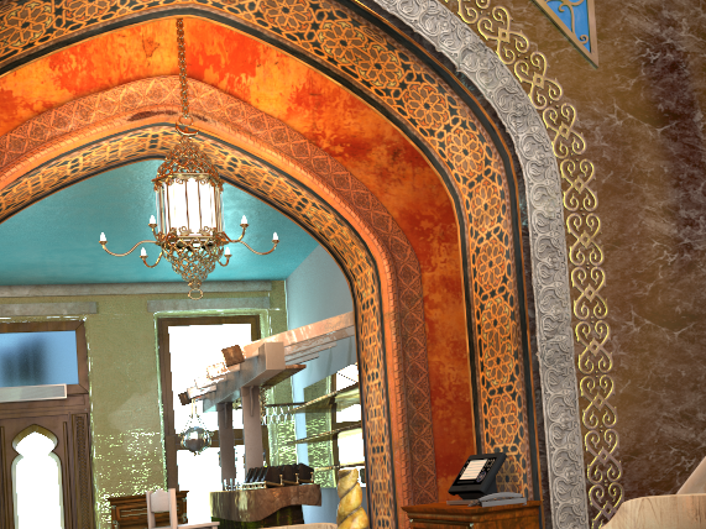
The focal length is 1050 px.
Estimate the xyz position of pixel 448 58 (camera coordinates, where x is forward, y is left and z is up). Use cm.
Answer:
(659, -56, 124)

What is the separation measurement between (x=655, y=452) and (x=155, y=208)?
756cm

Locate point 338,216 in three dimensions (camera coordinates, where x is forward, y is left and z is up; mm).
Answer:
(9787, 131, 414)

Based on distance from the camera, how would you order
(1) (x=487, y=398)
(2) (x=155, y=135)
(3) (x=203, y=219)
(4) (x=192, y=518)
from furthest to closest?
1. (4) (x=192, y=518)
2. (2) (x=155, y=135)
3. (3) (x=203, y=219)
4. (1) (x=487, y=398)

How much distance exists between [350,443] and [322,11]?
24.2ft

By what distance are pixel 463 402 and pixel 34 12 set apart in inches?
189

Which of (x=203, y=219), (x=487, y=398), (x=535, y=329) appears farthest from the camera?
(x=203, y=219)

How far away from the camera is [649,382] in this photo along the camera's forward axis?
649 centimetres

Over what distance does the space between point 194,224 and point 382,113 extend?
1.64 m

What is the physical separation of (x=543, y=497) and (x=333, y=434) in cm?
689

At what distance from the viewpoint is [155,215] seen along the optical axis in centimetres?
1286

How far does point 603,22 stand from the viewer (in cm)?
691

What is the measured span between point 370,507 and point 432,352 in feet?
5.75

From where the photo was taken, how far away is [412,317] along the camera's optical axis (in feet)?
31.4

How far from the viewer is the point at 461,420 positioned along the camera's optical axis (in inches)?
374

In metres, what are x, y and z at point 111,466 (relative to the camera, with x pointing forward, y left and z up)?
(16.26, 3.46, -3.01)

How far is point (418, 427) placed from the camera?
369 inches

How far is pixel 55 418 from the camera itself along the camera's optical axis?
1647 centimetres

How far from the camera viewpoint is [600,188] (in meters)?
6.68

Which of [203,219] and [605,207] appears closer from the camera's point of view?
[605,207]

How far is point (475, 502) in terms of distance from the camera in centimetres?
655

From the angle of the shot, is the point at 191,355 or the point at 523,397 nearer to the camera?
the point at 523,397

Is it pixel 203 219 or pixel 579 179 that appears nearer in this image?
pixel 579 179
